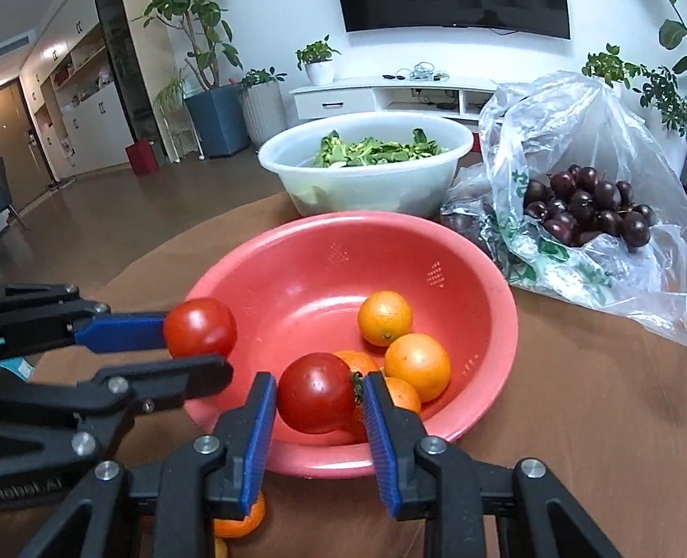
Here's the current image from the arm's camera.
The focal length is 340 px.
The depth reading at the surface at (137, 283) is 0.33 m.
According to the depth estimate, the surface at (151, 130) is 2.57 m from the camera.
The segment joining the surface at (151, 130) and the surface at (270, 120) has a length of 1.40 m.
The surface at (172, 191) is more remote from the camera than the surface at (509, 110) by 1.81 m.
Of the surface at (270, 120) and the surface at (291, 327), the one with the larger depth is the surface at (270, 120).
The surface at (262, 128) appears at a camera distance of 2.12 m.
